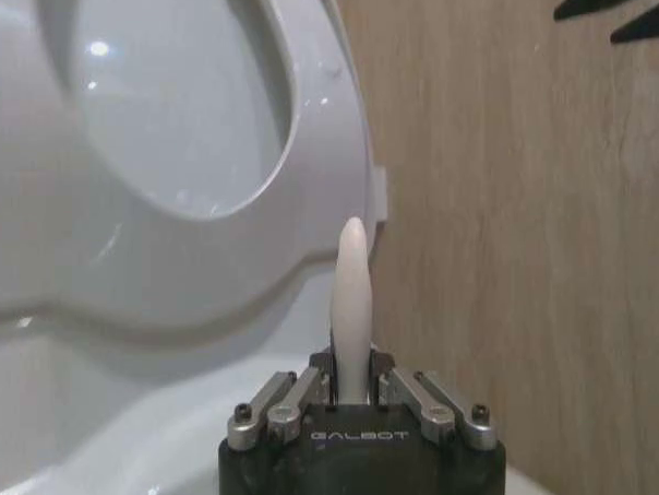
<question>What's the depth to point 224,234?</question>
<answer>29.9 cm</answer>
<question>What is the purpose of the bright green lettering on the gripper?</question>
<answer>The lettering is pale, not green.</answer>
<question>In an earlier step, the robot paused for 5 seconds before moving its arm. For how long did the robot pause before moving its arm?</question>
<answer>The robot paused for 5 seconds.</answer>
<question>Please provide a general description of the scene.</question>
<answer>A black and silver robotic gripper marked GALBOT, with a pale, tapered tip, is positioned beside a glossy white toilet. To the right is a brown surface with a wood-like grain, and two dark, pointed shapes are visible in the upper right corner.</answer>
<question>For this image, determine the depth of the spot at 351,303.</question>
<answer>18.2 cm</answer>
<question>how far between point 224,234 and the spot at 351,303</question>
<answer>15.7 cm</answer>
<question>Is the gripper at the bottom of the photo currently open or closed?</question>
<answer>The gripper appears to be closed.</answer>
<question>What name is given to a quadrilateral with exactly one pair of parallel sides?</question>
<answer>A trapezoid (or trapezium).</answer>
